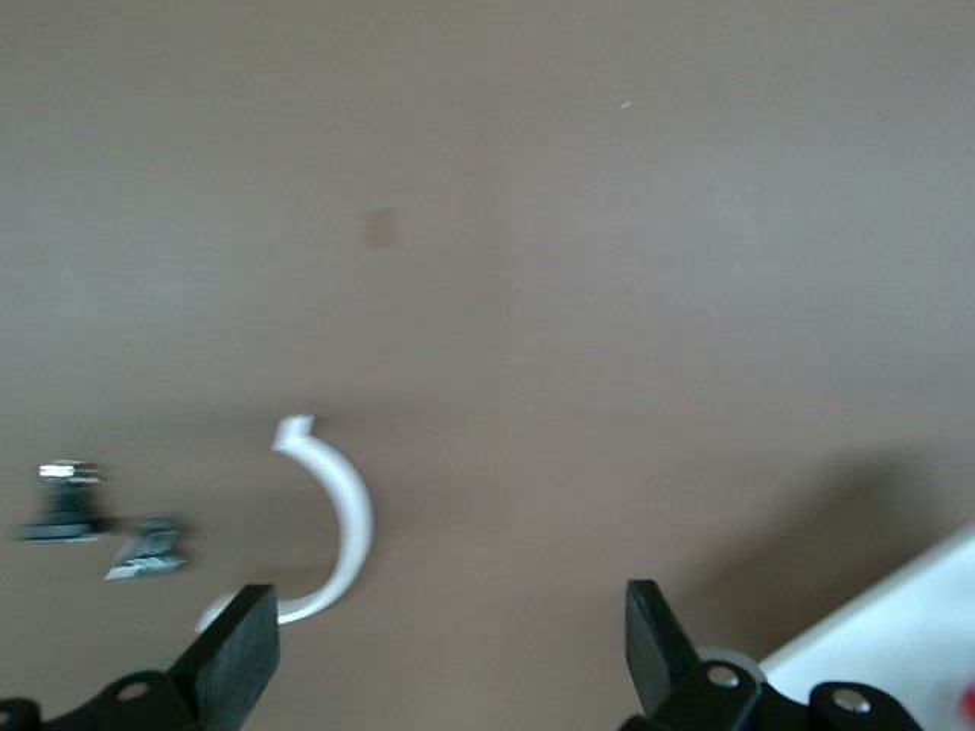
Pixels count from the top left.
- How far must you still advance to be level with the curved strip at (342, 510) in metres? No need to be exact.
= 0.33
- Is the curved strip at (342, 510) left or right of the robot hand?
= left
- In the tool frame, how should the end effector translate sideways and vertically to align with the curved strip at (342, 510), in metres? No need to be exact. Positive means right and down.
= (-0.12, 0.08)
